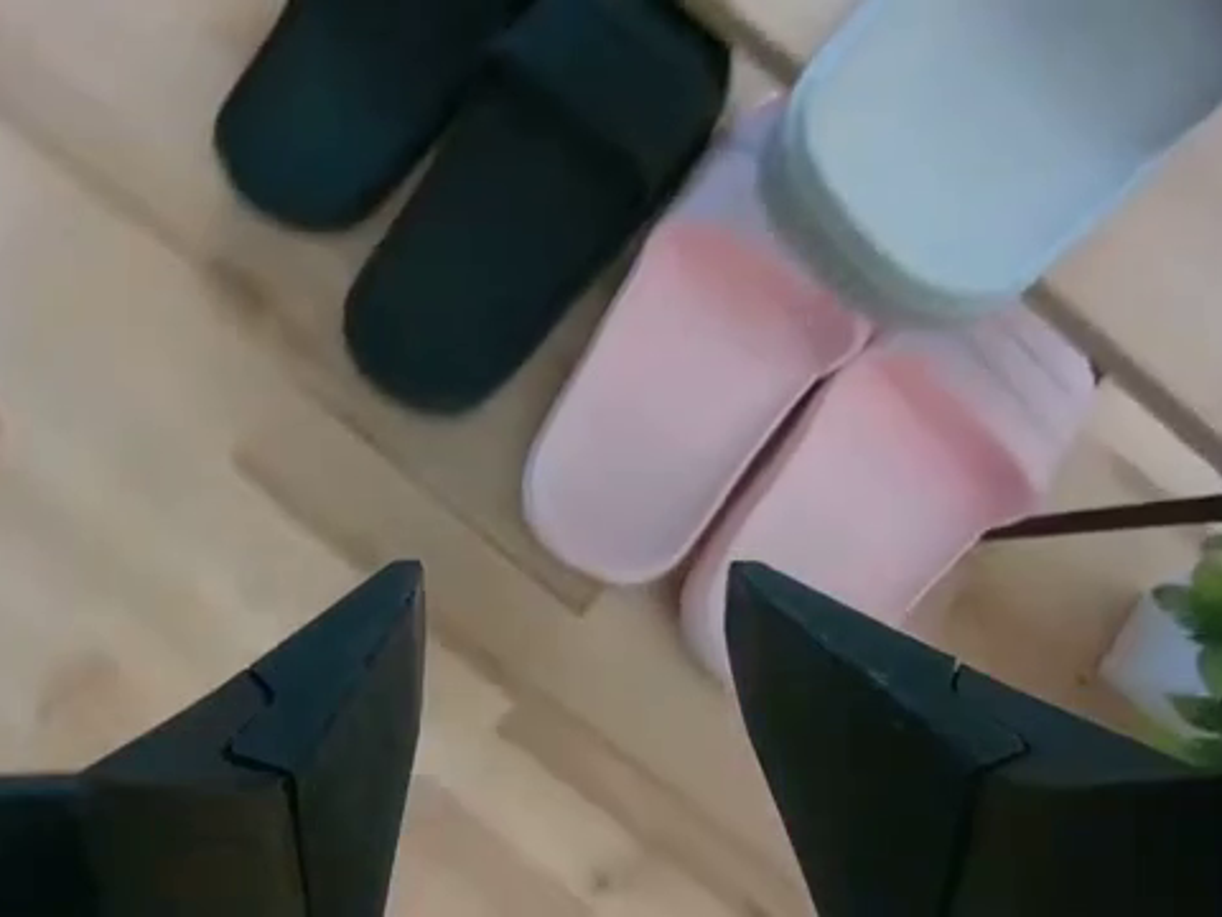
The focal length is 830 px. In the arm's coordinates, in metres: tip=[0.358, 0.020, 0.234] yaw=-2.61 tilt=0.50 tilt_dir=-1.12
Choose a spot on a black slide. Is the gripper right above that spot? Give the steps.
Black slide: pixel (581, 128)
Where the gripper would land: (518, 582)
Gap right in the picture ≈ 0.022 m
Gap up in the picture ≈ 0.180 m
Picture right, in the arm's axes = (cos(yaw), sin(yaw)) = (cos(-2.61), sin(-2.61)) = (-0.862, -0.507)
Picture up, in the arm's axes = (-sin(yaw), cos(yaw)) = (0.507, -0.862)
Move = gap right · picture right + gap up · picture up = 0.022 · (-0.862, -0.507) + 0.180 · (0.507, -0.862) = (0.072, -0.166) m
Target = tip + move = (0.358, 0.020) + (0.072, -0.166) = (0.430, -0.146) m
Distance to move = √(0.072² + (-0.166)²) = 0.181 m
Lined up (within 0.02 m)? 0.181 ≥ 0.02, so no
